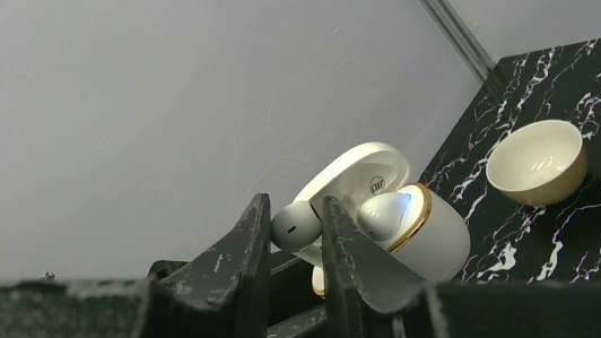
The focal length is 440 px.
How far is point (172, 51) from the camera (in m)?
0.63
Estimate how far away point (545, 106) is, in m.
0.67
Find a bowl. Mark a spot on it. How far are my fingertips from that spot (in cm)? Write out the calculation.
Where the fingertips would meet: pixel (297, 207), depth ~ 14.9 cm
Bowl: pixel (538, 164), depth ~ 55.8 cm
Ahead = object depth - fingertip depth = 55.8 - 14.9 = 40.9 cm
Right of the fingertips ~ 30.1 cm
Down from the fingertips ~ 0.0 cm
Distance = sqrt(ahead**2 + right**2 + down**2) = sqrt(40.9**2 + 30.1**2 + 0.0**2) = 50.8 cm
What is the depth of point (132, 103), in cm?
61.1
